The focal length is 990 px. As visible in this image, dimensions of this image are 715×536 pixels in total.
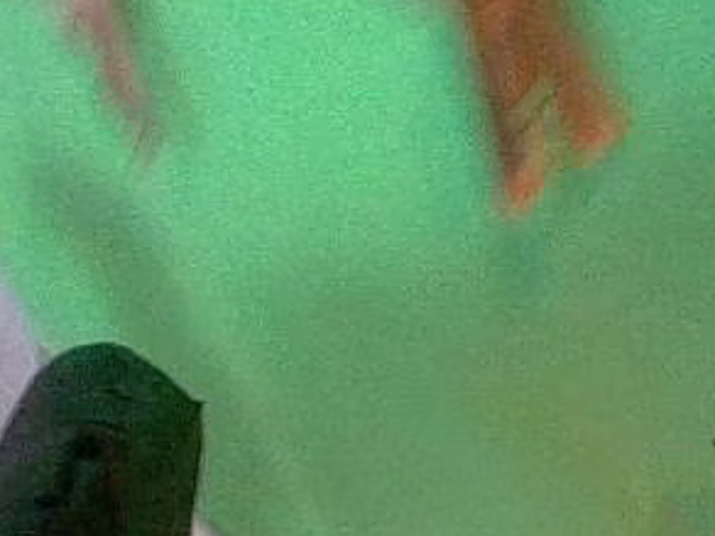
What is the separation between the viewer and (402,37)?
0.468 feet

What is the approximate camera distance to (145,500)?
79mm

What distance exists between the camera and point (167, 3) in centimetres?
18.3

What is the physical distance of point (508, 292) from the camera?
0.161 meters

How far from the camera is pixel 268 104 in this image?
0.592 feet

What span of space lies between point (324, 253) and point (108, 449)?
0.121m

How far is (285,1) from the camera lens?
0.158m

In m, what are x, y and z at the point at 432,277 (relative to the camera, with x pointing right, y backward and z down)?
(0.013, -0.174, 0.002)

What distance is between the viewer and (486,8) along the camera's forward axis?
0.128 metres

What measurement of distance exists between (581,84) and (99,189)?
0.530 feet

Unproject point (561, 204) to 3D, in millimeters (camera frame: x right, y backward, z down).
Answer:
(29, -141, -9)

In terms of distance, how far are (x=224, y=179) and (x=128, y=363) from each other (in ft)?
0.386

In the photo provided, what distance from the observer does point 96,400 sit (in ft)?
0.277

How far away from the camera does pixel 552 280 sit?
0.152 metres

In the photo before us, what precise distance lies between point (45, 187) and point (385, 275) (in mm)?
141

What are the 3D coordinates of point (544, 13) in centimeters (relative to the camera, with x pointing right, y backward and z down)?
(2.3, -12.4, -3.2)
